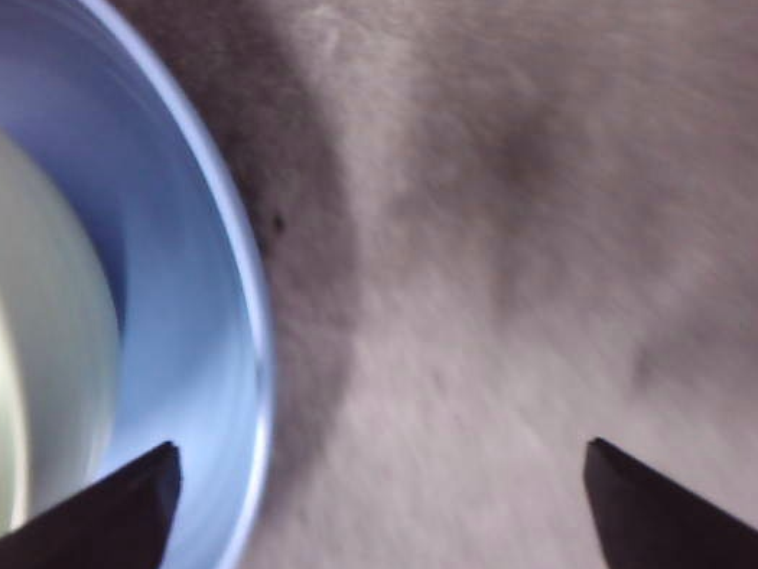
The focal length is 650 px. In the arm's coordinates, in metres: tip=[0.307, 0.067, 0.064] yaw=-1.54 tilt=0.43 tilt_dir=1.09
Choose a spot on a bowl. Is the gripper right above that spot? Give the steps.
Bowl: at (12, 36)
Where the gripper would land: (443, 404)
Offset right in the image ~ -0.118 m
Offset up in the image ~ 0.091 m
Image right, in the arm's axes = (cos(yaw), sin(yaw)) = (cos(-1.54), sin(-1.54)) = (0.031, -1.000)
Image up, in the arm's axes = (-sin(yaw), cos(yaw)) = (1.000, 0.031)
Move = offset right * image right + offset up * image up = -0.118 * (0.031, -1.000) + 0.091 * (1.000, 0.031) = (0.087, 0.121) m
Goal = tip + move = (0.307, 0.067) + (0.087, 0.121) = (0.394, 0.188) m
Distance to move = sqrt(0.087**2 + 0.121**2) = 0.149 m
Lined up (within 0.02 m)? 0.149 >= 0.02, so no
